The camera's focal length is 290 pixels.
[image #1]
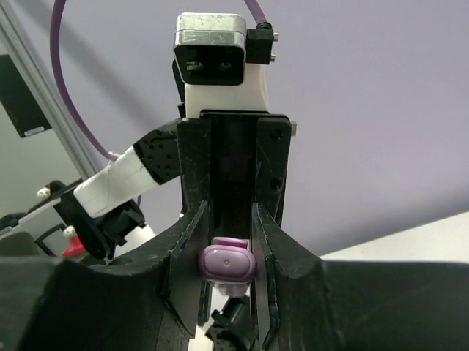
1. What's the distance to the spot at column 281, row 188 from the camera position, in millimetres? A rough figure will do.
192 millimeters
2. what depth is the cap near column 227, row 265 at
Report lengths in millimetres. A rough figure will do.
110 millimeters
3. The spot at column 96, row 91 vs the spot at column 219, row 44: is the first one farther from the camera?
yes
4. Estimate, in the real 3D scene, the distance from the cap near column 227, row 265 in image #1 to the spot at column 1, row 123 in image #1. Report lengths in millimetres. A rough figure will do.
2521 millimeters
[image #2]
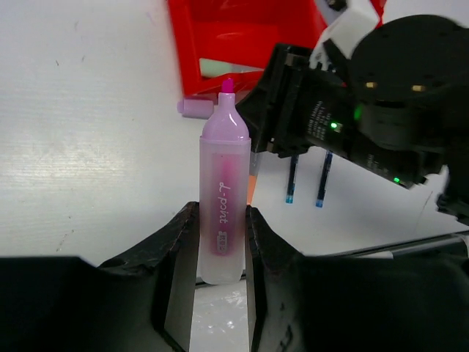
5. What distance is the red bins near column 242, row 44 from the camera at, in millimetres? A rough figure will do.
407 millimeters
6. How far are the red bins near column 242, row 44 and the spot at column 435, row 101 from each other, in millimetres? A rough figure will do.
317 millimeters
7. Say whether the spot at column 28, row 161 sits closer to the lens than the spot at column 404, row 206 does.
yes
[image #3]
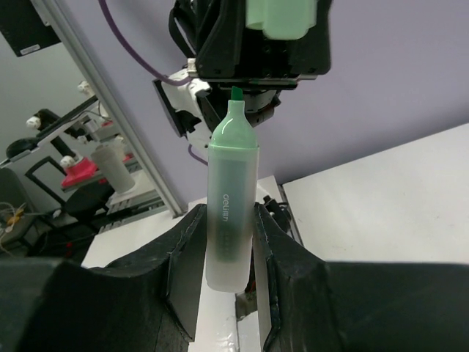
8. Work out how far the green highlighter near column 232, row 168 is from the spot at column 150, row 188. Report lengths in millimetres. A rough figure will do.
991 millimeters
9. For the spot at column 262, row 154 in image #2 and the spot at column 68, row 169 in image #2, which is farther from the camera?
the spot at column 262, row 154 in image #2
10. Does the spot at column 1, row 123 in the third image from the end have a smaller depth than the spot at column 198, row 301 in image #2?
no
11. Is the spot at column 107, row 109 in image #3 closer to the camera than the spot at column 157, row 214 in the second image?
no
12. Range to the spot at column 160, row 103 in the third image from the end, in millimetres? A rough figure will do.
622 millimeters
